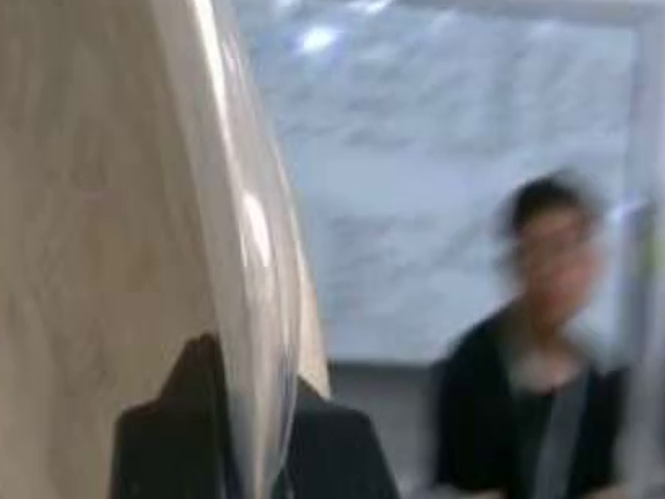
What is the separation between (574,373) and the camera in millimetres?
1733

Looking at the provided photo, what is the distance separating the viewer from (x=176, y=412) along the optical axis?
0.111 metres

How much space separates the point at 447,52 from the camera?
2667 millimetres

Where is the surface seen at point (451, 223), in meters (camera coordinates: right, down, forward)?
(0.358, -0.055, 2.666)

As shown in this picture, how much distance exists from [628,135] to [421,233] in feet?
2.365

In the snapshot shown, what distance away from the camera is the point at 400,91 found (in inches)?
103.27

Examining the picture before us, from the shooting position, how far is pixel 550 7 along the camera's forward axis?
276.0 centimetres

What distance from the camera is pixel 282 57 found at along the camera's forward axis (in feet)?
8.269

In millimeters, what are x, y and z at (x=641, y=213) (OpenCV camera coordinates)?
(966, -74, 2828)

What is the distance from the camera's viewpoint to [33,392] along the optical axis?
17.7 centimetres

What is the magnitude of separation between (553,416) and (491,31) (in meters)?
1.255

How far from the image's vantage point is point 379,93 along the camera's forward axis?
2605 mm

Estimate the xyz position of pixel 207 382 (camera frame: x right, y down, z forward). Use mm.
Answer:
(-19, 15, 116)

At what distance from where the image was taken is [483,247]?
269.4 cm

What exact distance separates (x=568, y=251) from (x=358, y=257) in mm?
966
